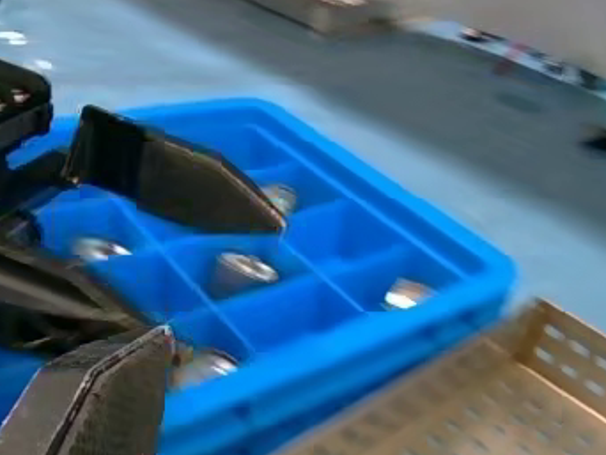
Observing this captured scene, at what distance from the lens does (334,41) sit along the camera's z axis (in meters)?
0.81

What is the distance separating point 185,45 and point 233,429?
0.58 m

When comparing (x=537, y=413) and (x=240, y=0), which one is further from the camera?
(x=240, y=0)

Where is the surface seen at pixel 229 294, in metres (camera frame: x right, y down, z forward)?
(-0.034, 0.032, 0.324)

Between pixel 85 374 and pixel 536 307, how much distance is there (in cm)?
28.3

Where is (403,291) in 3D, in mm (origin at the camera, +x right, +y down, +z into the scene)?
(46, 30, 318)

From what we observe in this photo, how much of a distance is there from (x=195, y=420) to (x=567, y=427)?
18.5cm

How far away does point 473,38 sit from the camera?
2.934 feet

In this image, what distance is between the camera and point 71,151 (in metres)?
0.24

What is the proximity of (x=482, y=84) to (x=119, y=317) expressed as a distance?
0.65m

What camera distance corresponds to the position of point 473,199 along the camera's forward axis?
1.644ft

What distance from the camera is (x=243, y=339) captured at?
280 mm

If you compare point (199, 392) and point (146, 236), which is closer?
point (199, 392)

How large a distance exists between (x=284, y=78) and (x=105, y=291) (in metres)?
0.53

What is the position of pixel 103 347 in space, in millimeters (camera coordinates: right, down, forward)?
(-25, 15, 87)

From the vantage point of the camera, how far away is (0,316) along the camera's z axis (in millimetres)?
170

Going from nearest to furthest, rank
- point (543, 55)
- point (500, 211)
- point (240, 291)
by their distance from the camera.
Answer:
point (240, 291) < point (500, 211) < point (543, 55)

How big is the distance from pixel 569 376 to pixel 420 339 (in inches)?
3.84

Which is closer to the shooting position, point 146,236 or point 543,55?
point 146,236

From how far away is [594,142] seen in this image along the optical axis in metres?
0.64

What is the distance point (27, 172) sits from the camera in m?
0.23

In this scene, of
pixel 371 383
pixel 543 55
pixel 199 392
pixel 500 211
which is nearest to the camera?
pixel 199 392

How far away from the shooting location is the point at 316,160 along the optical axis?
39.7 cm
